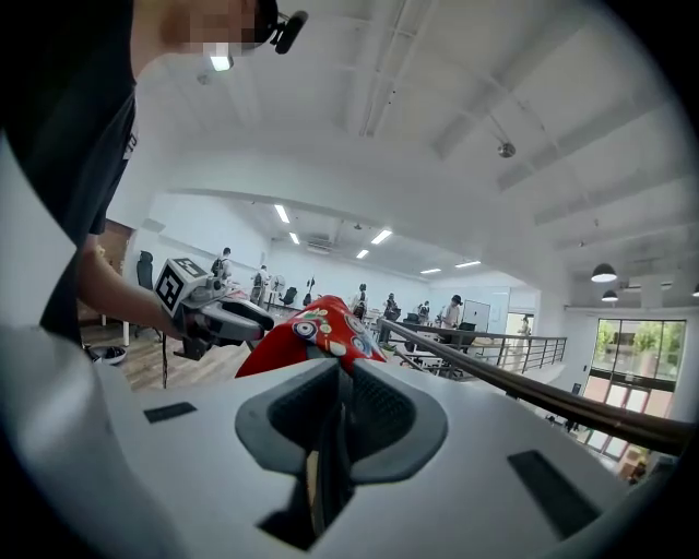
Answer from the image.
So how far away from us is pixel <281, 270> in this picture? Somewhere near 5.22 m.
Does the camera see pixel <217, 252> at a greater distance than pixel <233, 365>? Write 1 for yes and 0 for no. 1
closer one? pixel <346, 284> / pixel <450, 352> Closer: pixel <450, 352>
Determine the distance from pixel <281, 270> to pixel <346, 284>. Roughly 2.24 m.
